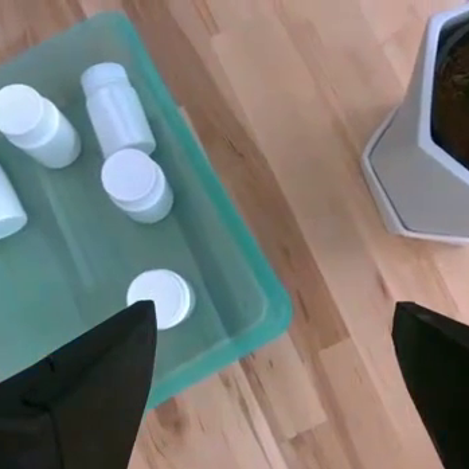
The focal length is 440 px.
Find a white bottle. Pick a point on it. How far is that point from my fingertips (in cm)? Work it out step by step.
Where the fingertips would meet: pixel (283, 316), depth ≈ 10.9 cm
White bottle: pixel (27, 118), depth ≈ 28.8 cm
Forward = object depth − fingertip depth = 28.8 − 10.9 = 17.9 cm
Right of the fingertips ≈ -15.3 cm
Down from the fingertips ≈ -10.0 cm
Straight-line distance = √(forward² + right² + down²) = √(17.9² + (-15.3)² + (-10.0)²) = 25.6 cm
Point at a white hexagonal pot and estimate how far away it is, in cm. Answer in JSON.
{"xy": [440, 206], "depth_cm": 26.3}
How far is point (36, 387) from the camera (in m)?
0.064
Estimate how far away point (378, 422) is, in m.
0.336
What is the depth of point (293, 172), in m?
0.360
